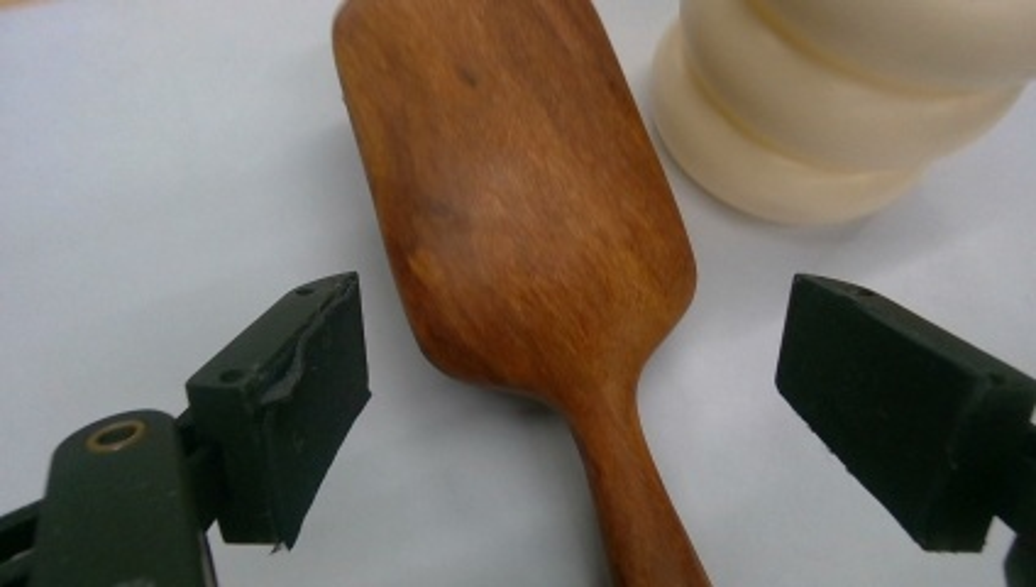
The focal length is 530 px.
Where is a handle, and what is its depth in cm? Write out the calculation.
Pixel: (653, 556)
Edges: (596, 513), (664, 485)
Apparent size = sqrt((664 - 596)^2 + (513 - 485)^2) = 74 px
True size: about 1.9 cm
Depth = focal length * true size / apparent size = 530 * 1.9 / 74 = 13.6 cm
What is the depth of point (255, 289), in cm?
17.3
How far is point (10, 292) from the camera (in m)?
0.167
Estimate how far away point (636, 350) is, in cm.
14.0
